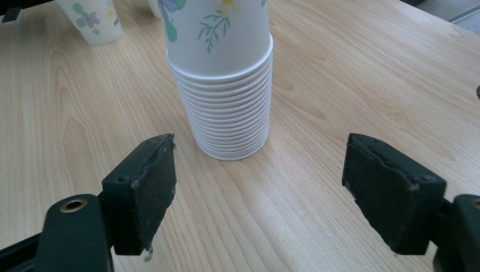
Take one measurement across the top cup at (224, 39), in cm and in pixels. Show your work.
Real span ≈ 6.0 cm
Endpoints: (166, 39), (270, 39)
Apparent span = 270 − 166 = 104 px
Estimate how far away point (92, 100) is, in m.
0.278
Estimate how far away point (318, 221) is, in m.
0.185
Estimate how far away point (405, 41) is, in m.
0.307
